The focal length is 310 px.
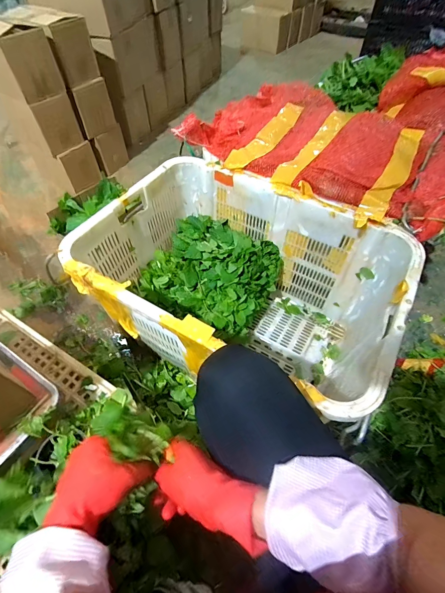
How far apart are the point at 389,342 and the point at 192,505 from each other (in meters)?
0.403

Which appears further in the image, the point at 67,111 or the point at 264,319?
the point at 67,111

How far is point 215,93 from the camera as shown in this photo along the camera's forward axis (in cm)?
182.1

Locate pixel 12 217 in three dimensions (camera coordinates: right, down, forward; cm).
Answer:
(-81.6, -30.8, 119.5)

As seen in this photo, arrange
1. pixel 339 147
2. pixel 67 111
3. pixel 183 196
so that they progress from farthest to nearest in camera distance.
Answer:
pixel 67 111, pixel 183 196, pixel 339 147

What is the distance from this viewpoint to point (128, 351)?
0.878 m

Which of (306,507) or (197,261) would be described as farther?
(197,261)

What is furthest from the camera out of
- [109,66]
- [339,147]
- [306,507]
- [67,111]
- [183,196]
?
[109,66]

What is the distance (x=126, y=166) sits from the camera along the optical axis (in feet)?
4.487

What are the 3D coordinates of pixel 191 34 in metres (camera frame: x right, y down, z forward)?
(-0.155, -1.331, 1.561)

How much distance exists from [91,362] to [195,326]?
438mm

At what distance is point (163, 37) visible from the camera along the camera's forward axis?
137.7 cm

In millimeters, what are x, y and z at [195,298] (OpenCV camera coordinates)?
(-73, 6, 832)

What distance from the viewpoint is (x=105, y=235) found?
73.0cm

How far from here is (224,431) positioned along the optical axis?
42.0cm

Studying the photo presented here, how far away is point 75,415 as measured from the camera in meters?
0.607

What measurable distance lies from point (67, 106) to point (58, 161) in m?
0.193

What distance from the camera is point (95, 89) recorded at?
1.134 m

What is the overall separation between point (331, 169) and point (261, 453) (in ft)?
2.089

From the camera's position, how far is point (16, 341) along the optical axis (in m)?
0.719

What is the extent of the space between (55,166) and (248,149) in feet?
2.652

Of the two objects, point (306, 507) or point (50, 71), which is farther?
point (50, 71)

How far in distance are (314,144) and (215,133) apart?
0.276 m
